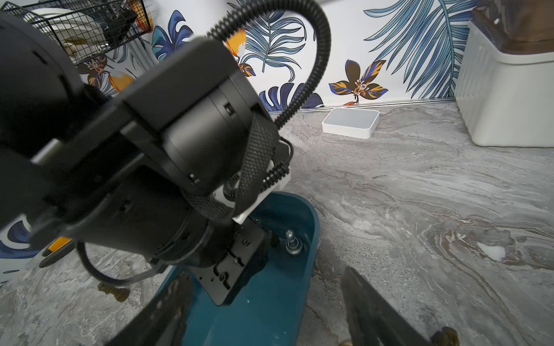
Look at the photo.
### What size is the small white box at pixel (347, 121) along its longest edge?
a. 36 cm
b. 11 cm
c. 65 cm
d. 20 cm
b.

### Let me know the depth of the small white box at pixel (347, 121).
a. 76 cm
b. 42 cm
b.

